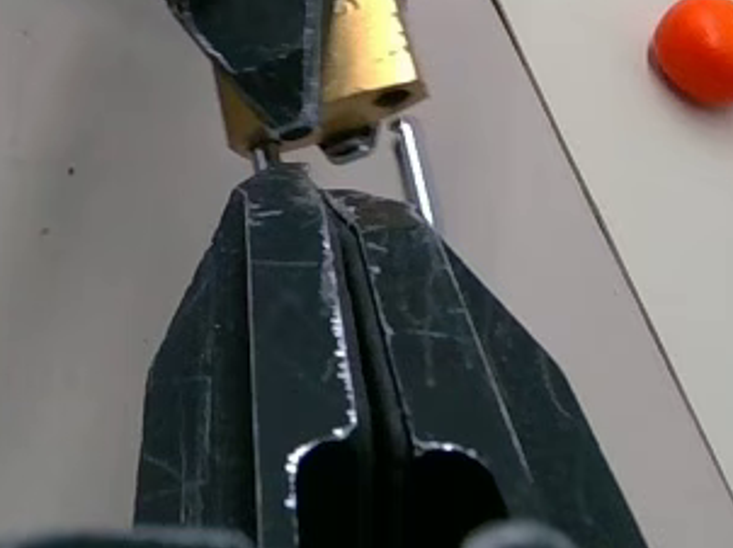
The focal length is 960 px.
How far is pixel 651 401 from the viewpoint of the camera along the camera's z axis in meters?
0.288

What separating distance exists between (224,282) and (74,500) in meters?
0.147

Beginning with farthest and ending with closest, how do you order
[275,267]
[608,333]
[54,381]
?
[608,333] > [54,381] > [275,267]

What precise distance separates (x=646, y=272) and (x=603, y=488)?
25.0cm

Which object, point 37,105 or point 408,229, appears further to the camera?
point 37,105

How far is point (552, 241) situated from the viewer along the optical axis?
29.6 cm

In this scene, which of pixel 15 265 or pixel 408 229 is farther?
pixel 15 265

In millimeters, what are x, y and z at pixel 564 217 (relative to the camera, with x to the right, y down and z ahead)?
(60, -18, 302)

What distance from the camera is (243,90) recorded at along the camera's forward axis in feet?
0.334

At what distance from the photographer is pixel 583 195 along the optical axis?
31.0cm

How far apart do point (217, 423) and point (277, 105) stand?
0.145 feet

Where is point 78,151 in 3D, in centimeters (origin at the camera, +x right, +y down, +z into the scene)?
(-7.2, -3.1, 23.5)

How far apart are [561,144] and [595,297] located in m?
0.053

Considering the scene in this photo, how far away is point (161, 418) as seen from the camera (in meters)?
0.068

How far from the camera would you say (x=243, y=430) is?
0.065m

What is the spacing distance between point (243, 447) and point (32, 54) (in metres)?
0.204

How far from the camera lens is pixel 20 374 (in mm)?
210

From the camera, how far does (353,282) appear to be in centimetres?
7.6

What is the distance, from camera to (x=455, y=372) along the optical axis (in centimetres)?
6.8

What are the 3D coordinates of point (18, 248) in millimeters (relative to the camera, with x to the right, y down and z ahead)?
(-82, -6, 220)

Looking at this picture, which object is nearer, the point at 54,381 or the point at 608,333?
the point at 54,381

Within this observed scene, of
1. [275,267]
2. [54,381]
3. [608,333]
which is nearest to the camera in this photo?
[275,267]
